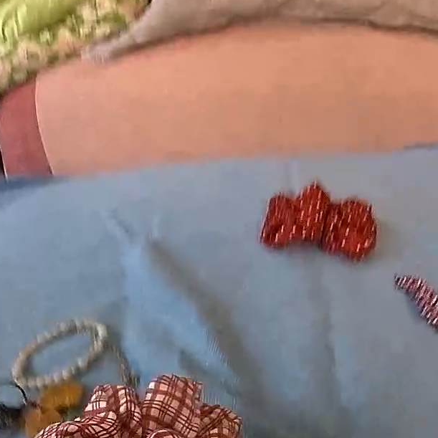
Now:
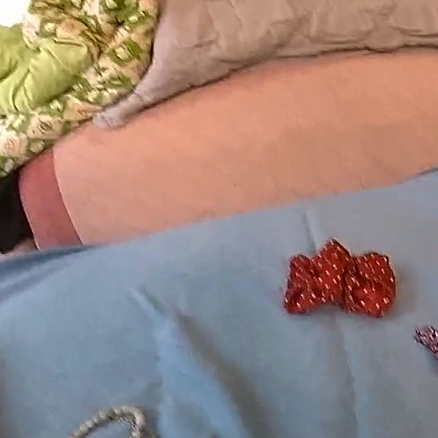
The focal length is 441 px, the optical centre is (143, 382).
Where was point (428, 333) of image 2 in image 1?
[408, 280]
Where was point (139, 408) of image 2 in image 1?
[102, 322]
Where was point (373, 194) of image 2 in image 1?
[356, 158]
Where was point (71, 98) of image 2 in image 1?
[62, 31]
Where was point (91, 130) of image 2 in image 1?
[78, 64]
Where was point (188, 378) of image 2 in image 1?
[156, 297]
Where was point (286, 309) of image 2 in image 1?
[263, 242]
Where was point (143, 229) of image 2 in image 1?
[117, 166]
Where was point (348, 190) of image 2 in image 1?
[330, 152]
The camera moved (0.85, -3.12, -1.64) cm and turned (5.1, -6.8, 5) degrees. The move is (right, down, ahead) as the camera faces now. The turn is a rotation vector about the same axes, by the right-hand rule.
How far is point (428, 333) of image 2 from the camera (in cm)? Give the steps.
Same point in image 1: (408, 280)
Lens distortion: too large to triangulate
Estimated depth ≈ 25.6 cm
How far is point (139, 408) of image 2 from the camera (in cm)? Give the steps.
Same point in image 1: (102, 322)
Lens distortion: small
Corrected for the turn = (102, 322) rotated by (-5.1, 6.8, -5) degrees = (151, 363)
Shift in y = 363 - 408 = -45 px
Pixels from centre = 363 - 382 = -19 px
Depth = (focal length · move down - pixels from centre · move ahead) / shift = (441 · (-3.12) - (-19) · (-1.64)) / (-45) = (-1375.92 - 31.16) / (-45) = -1407.08 / (-45) = 31.3 cm
